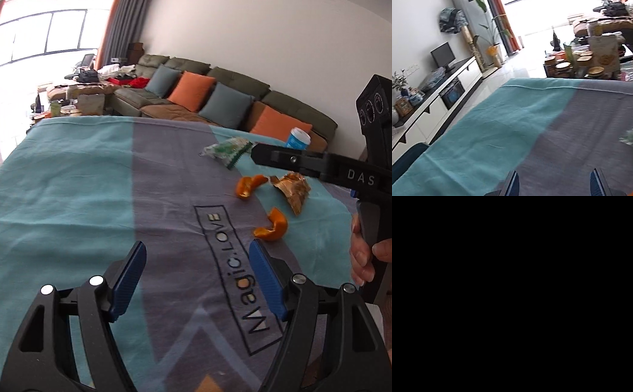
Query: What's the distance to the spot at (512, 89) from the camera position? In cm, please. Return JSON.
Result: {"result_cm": 44.8}
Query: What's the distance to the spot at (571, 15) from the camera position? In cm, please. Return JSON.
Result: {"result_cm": 439.2}
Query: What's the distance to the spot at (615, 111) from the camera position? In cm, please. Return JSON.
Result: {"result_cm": 26.2}
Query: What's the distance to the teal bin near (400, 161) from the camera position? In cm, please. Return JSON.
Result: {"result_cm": 52.4}
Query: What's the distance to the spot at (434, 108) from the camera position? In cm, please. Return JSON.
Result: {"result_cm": 205.0}
